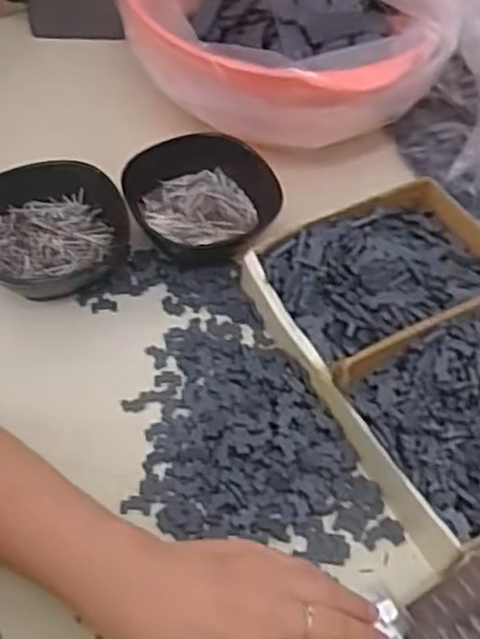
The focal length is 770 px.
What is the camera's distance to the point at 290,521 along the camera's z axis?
0.460 m

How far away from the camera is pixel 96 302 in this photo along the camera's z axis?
0.547m

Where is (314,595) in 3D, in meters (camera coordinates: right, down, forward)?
(0.036, 0.135, 0.375)

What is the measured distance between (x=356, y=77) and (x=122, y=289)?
0.221 meters

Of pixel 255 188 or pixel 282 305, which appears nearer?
pixel 282 305

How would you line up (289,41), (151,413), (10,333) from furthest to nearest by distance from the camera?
(289,41)
(10,333)
(151,413)

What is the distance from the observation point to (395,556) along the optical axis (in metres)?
0.457

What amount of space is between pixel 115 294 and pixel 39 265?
57mm

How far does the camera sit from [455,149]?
63.5 cm

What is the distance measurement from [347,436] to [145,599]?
0.579ft

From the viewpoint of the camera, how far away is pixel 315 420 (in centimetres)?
48.9

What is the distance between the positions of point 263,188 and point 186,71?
101mm

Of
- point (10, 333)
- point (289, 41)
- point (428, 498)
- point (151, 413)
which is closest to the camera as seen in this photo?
point (428, 498)

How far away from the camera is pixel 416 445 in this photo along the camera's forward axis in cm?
46.1

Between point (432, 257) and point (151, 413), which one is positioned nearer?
point (151, 413)

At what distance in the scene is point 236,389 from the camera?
502mm

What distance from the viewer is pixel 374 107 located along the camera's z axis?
0.569m

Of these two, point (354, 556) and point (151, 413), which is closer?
point (354, 556)

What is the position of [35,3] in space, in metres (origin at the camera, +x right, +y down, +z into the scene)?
(-0.183, -0.282, 0.695)

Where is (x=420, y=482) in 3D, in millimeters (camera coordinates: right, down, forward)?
(103, 93, 441)

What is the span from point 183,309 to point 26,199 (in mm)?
141

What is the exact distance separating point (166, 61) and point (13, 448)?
0.313m

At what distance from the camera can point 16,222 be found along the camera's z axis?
1.808ft
